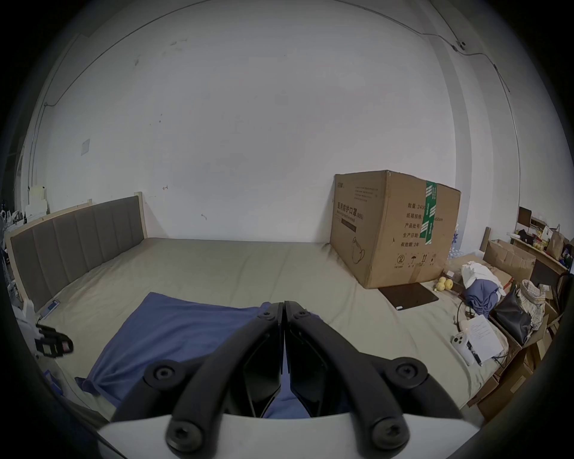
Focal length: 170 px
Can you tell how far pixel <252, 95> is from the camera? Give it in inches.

around 36.4 inches

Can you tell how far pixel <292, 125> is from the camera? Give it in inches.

around 39.7 inches

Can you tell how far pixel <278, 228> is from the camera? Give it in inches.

around 47.1 inches

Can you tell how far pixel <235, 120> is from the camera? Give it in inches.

around 38.2 inches

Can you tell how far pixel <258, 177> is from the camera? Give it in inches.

around 43.1 inches

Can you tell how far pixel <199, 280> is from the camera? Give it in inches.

around 25.8 inches

